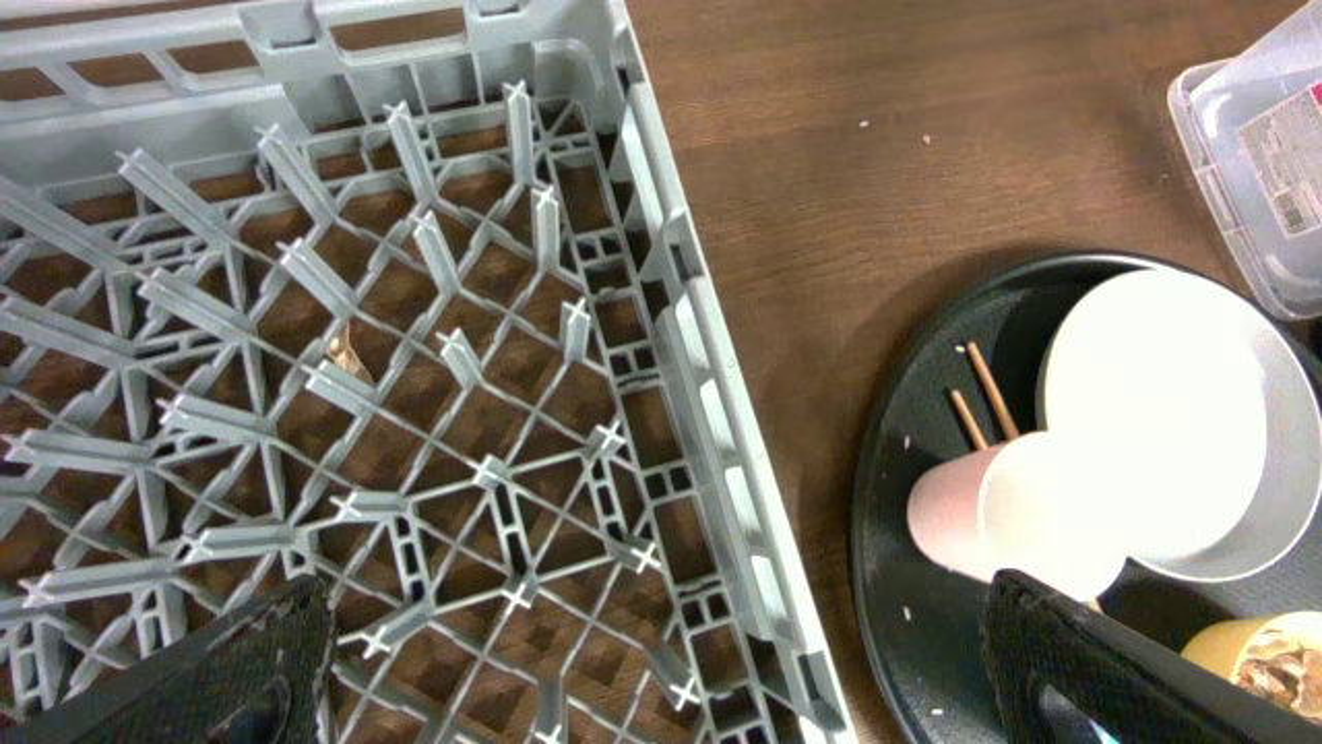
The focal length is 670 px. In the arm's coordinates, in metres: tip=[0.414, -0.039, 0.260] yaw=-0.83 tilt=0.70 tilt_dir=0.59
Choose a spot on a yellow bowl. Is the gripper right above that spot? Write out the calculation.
Yellow bowl: at (1219, 647)
Where the gripper would land: (594, 556)
Error right in the picture ≈ 0.338 m
Error up in the picture ≈ -0.045 m
Picture right, in the arm's axes = (cos(yaw), sin(yaw)) = (cos(-0.83), sin(-0.83)) = (0.675, -0.738)
Picture up, in the arm's axes = (-sin(yaw), cos(yaw)) = (0.738, 0.675)
Move = error right × picture right + error up × picture up = 0.338 × (0.675, -0.738) + (-0.045) × (0.738, 0.675) = (0.195, -0.280) m
Goal = tip + move = (0.414, -0.039) + (0.195, -0.280) = (0.609, -0.319) m
Distance to move = √(0.195² + (-0.280)²) = 0.341 m
Lined up (within 0.02 m)? 0.341 ≥ 0.02, so no
